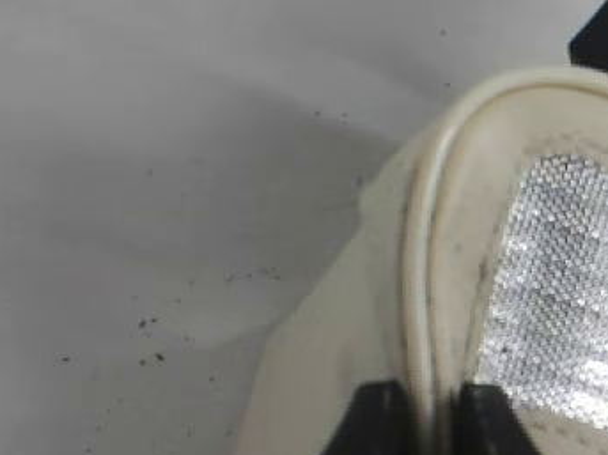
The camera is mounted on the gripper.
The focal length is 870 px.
**Question:** Depth estimate for point column 101, row 245, please. Reply in plain English.
**Answer:** From the viewpoint of this photo, point column 101, row 245 is 0.263 m away.

**Question:** Depth estimate for point column 220, row 333, please. Reply in plain English.
**Answer:** From the viewpoint of this photo, point column 220, row 333 is 0.260 m away.

**Question:** Depth estimate for point column 128, row 46, please. Reply in plain English.
**Answer:** From the viewpoint of this photo, point column 128, row 46 is 0.283 m away.

